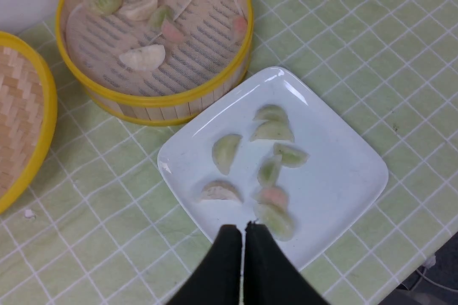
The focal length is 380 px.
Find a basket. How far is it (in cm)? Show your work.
Pixel: (148, 101)
Endpoints: (65, 62), (248, 62)
Span in the image = 248 - 65 = 183 px
Real span ≈ 23.2 cm
Depth = focal length · real span / span in the image = 380 · 23.2 / 183 = 48.2 cm
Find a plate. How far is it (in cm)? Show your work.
Pixel: (334, 185)
Endpoints: (206, 109), (336, 239)
Span in the image = √((336 - 206)² + (239 - 109)²) = 184 px
Real span ≈ 23.4 cm
Depth = focal length · real span / span in the image = 380 · 23.4 / 184 = 48.3 cm
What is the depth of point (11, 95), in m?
0.48
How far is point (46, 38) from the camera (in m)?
0.56
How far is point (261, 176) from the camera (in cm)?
49.7
